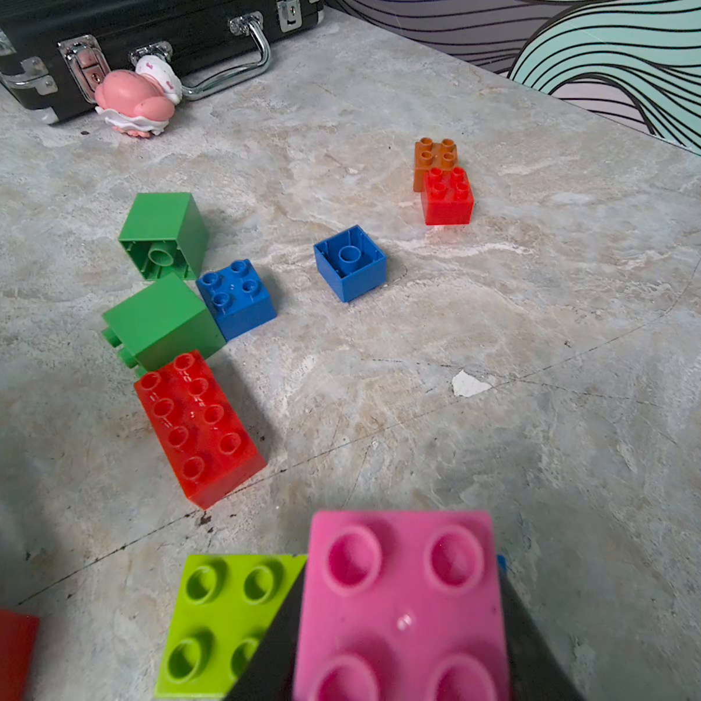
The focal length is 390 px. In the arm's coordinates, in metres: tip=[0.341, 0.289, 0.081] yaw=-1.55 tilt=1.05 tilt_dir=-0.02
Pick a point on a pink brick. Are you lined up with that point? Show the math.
Pink brick: at (404, 607)
Going straight down, the gripper lands at: (395, 571)
Gap right in the picture ≈ -0.001 m
Gap up in the picture ≈ -0.009 m
Picture right, in the arm's axes = (cos(yaw), sin(yaw)) = (cos(-1.55), sin(-1.55)) = (0.021, -1.000)
Picture up, in the arm's axes = (-sin(yaw), cos(yaw)) = (1.000, 0.021)
Move = gap right · picture right + gap up · picture up = -0.001 · (0.021, -1.000) + (-0.009) · (1.000, 0.021) = (-0.009, 0.001) m
New position = tip + move = (0.341, 0.289) + (-0.009, 0.001) = (0.332, 0.290) m
Distance to move = √((-0.009)² + 0.001²) = 0.009 m
Lined up (within 0.02 m)? 0.009 < 0.02, so yes
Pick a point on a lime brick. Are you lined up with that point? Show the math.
Lime brick: at (222, 618)
Going straight down, the gripper lands at: (395, 571)
Gap right in the picture ≈ -0.047 m
Gap up in the picture ≈ -0.010 m
Picture right, in the arm's axes = (cos(yaw), sin(yaw)) = (cos(-1.55), sin(-1.55)) = (0.021, -1.000)
Picture up, in the arm's axes = (-sin(yaw), cos(yaw)) = (1.000, 0.021)
Move = gap right · picture right + gap up · picture up = -0.047 · (0.021, -1.000) + (-0.010) · (1.000, 0.021) = (-0.011, 0.047) m
New position = tip + move = (0.341, 0.289) + (-0.011, 0.047) = (0.330, 0.336) m
Distance to move = √((-0.011)² + 0.047²) = 0.048 m
Lined up (within 0.02 m)? 0.048 ≥ 0.02, so no
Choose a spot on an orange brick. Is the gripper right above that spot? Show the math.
Orange brick: at (433, 156)
Going straight down, the gripper lands at: (395, 571)
Gap right in the picture ≈ 0.032 m
Gap up in the picture ≈ 0.266 m
Picture right, in the arm's axes = (cos(yaw), sin(yaw)) = (cos(-1.55), sin(-1.55)) = (0.021, -1.000)
Picture up, in the arm's axes = (-sin(yaw), cos(yaw)) = (1.000, 0.021)
Move = gap right · picture right + gap up · picture up = 0.032 · (0.021, -1.000) + 0.266 · (1.000, 0.021) = (0.267, -0.026) m
New position = tip + move = (0.341, 0.289) + (0.267, -0.026) = (0.608, 0.263) m
Distance to move = √(0.267² + (-0.026)²) = 0.268 m
Lined up (within 0.02 m)? 0.268 ≥ 0.02, so no
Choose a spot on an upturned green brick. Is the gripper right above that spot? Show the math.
Upturned green brick: at (163, 234)
Going straight down, the gripper lands at: (395, 571)
Gap right in the picture ≈ -0.133 m
Gap up in the picture ≈ 0.165 m
Picture right, in the arm's axes = (cos(yaw), sin(yaw)) = (cos(-1.55), sin(-1.55)) = (0.021, -1.000)
Picture up, in the arm's axes = (-sin(yaw), cos(yaw)) = (1.000, 0.021)
Move = gap right · picture right + gap up · picture up = -0.133 · (0.021, -1.000) + 0.165 · (1.000, 0.021) = (0.162, 0.136) m
New position = tip + move = (0.341, 0.289) + (0.162, 0.136) = (0.503, 0.425) m
Distance to move = √(0.162² + 0.136²) = 0.212 m
Lined up (within 0.02 m)? 0.212 ≥ 0.02, so no
